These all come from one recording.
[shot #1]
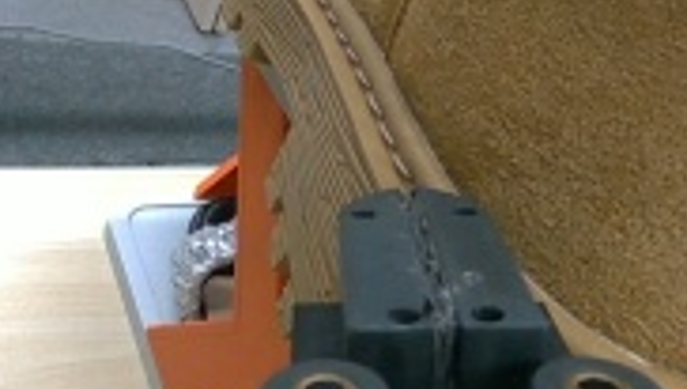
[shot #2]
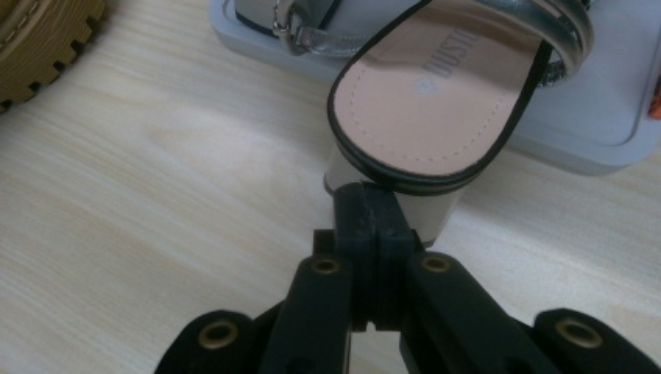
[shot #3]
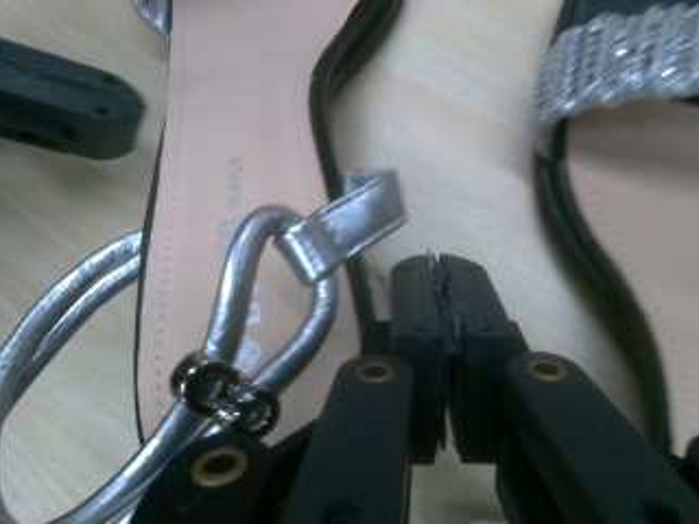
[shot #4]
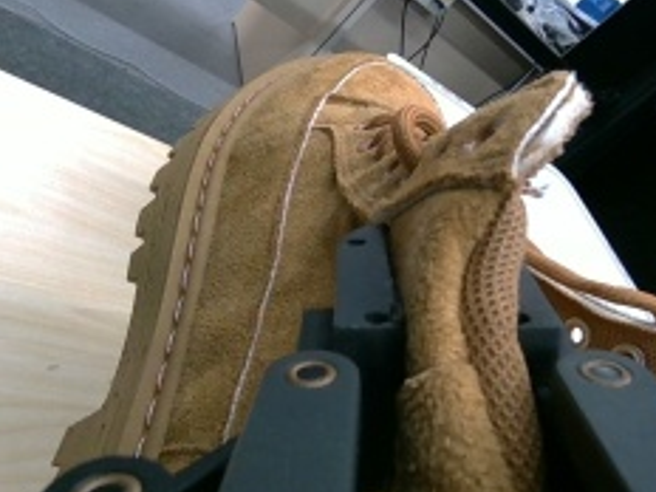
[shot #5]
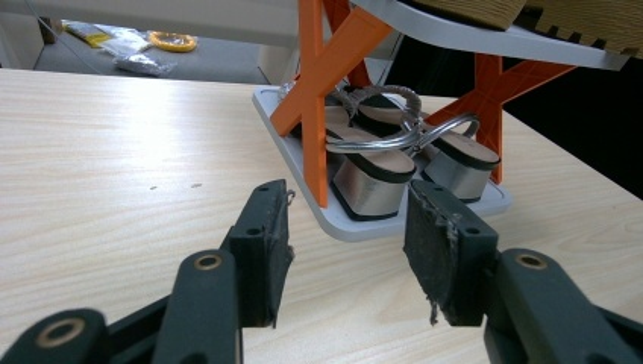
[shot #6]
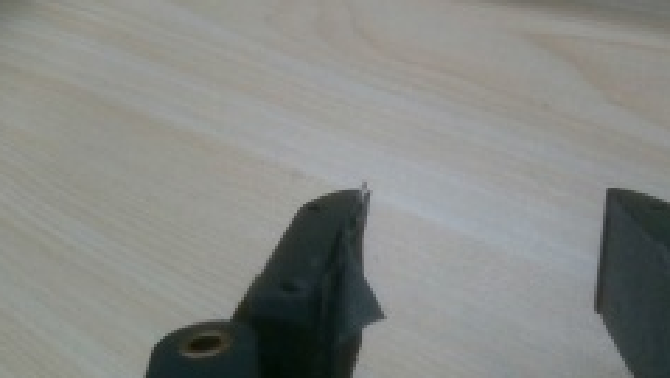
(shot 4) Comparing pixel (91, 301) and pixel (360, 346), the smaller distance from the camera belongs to pixel (360, 346).
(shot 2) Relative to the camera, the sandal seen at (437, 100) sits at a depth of 0.09 m.
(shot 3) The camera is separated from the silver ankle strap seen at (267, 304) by 0.09 m.
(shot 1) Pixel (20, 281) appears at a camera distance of 0.36 m.
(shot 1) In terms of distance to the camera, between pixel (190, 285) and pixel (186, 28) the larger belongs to pixel (186, 28).
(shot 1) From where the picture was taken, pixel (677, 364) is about 0.12 m away.
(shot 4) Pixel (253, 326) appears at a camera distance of 0.14 m.
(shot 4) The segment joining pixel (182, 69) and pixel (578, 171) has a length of 1.13 m.
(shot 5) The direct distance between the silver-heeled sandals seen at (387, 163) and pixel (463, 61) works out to 1.32 m.
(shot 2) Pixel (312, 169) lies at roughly 0.17 m from the camera.
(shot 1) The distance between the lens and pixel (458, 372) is 0.08 m.
